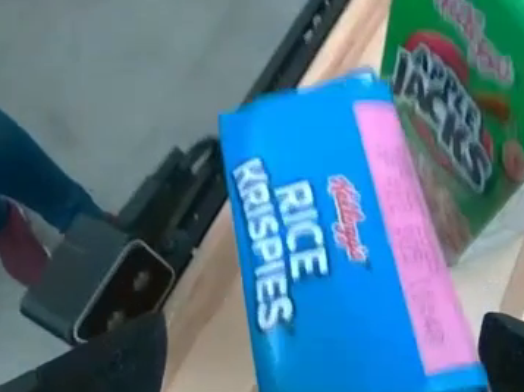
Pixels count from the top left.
Looking at the photo, should the gripper move up or down to increase its distance from the blue cereal box at (350,265)?
down
Tell me which way the blue cereal box at (350,265) should move sideways to be centred in the frame.
left
